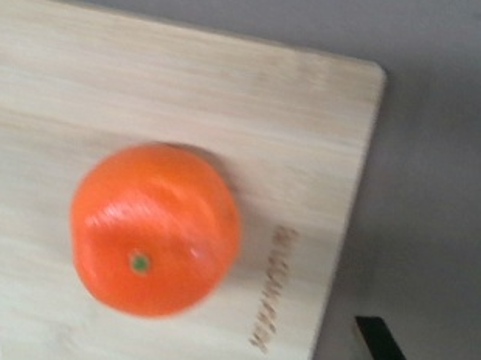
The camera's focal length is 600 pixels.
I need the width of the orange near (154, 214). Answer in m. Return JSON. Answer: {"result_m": 0.072}
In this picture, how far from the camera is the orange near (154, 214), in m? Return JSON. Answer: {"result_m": 0.242}
